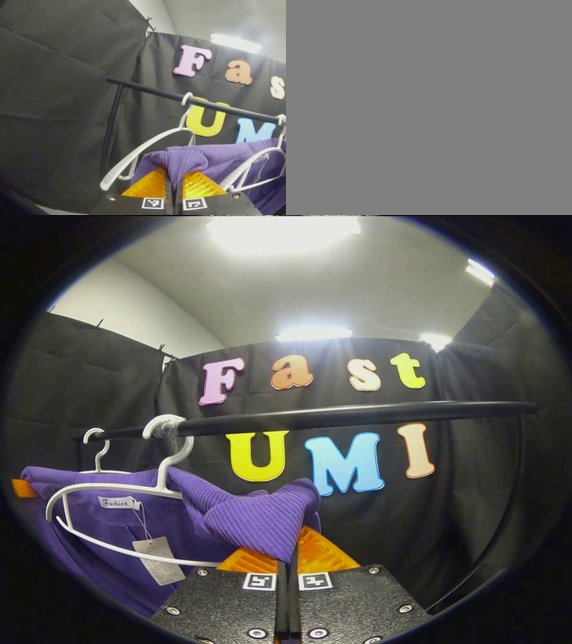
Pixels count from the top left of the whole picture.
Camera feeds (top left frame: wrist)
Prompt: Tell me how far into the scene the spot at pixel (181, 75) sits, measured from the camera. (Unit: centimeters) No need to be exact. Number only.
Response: 113

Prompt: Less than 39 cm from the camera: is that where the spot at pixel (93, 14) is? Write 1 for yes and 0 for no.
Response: 0

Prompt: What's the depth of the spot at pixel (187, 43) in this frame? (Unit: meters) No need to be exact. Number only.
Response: 1.18

